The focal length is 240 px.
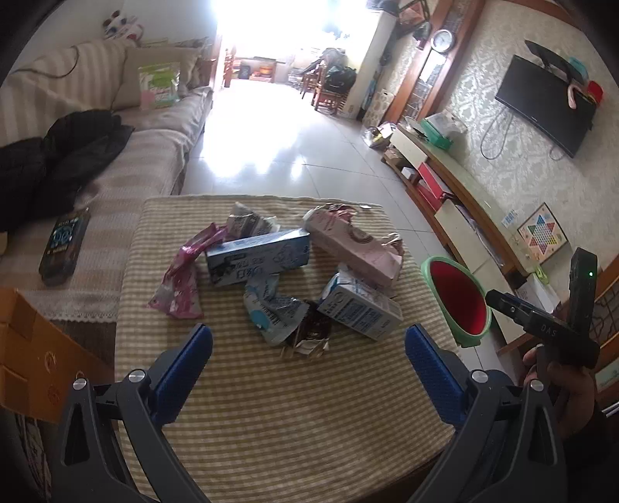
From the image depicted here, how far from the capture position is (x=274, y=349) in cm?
28.2

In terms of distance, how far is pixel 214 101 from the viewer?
205.8 centimetres

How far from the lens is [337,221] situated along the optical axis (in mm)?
344

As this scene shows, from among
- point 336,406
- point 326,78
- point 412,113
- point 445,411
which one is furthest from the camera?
point 326,78

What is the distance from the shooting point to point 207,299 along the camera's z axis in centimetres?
29.6

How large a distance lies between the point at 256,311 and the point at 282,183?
1.134m

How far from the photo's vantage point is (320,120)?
228.9cm

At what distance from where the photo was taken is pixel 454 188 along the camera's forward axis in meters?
1.242

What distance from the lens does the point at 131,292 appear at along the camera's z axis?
10.22 inches

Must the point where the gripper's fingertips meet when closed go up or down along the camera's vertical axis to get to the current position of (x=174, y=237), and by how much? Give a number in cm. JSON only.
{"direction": "up", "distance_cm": 7.2}

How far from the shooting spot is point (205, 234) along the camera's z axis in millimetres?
303

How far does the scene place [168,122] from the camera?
2.399 feet

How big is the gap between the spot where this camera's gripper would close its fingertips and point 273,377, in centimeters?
17.2

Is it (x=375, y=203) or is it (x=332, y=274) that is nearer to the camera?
(x=332, y=274)

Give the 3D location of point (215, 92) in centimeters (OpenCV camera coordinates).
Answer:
(-100.2, -178.7, 191.1)

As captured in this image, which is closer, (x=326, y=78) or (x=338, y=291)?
(x=338, y=291)

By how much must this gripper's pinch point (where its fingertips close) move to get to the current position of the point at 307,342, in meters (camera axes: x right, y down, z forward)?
(-0.003, 0.066, 0.151)

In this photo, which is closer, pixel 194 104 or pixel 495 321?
pixel 194 104

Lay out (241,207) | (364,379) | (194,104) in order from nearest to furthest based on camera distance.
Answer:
1. (364,379)
2. (241,207)
3. (194,104)

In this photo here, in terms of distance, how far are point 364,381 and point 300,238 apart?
219 mm

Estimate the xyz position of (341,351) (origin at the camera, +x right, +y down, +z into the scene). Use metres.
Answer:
(0.042, 0.123, 0.304)

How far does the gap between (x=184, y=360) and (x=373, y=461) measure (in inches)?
11.09

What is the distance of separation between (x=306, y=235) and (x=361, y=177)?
4.721ft

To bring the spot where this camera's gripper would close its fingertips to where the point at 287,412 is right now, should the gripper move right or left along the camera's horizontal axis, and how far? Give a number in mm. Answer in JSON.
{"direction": "left", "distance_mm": 26}

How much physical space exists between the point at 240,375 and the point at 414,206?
1672mm

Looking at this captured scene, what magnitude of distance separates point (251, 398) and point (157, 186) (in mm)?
548

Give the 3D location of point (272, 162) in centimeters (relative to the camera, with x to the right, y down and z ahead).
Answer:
(-24.3, -63.1, 142.3)
